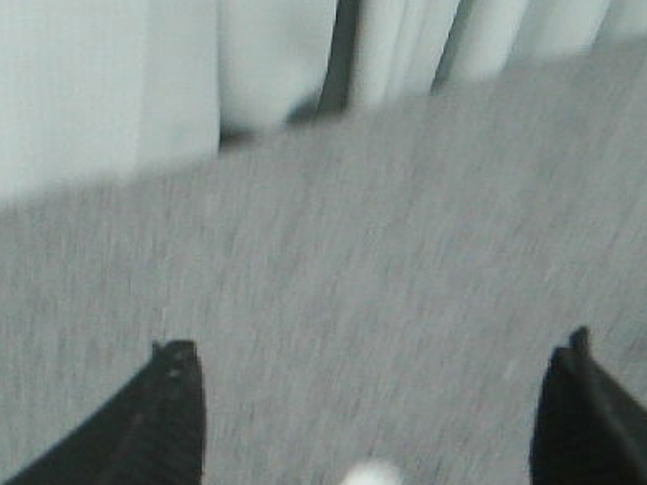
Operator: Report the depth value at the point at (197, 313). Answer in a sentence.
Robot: The point at (197, 313) sits about 345 millimetres away.
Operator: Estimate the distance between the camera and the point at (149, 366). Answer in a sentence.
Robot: Its depth is about 103 millimetres.
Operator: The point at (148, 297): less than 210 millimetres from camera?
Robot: No
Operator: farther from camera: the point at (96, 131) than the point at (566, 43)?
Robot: No
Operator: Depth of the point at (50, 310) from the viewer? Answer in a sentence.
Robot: The point at (50, 310) sits about 331 millimetres away.
